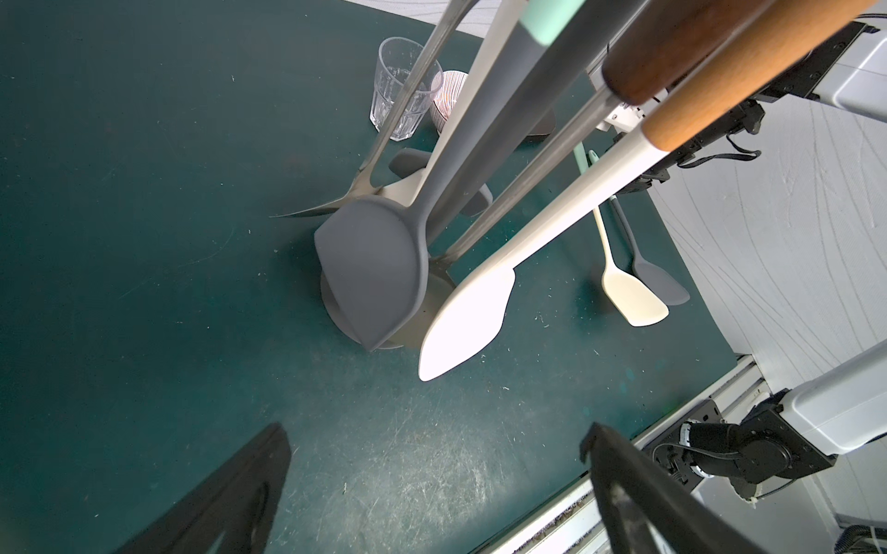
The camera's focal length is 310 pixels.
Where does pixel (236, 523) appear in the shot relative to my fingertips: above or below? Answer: Below
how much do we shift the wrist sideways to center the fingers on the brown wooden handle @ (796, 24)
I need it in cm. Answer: Right: 7.7 cm
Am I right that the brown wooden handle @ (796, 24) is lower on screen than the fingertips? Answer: No
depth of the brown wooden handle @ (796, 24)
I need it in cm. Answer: 6.7 cm
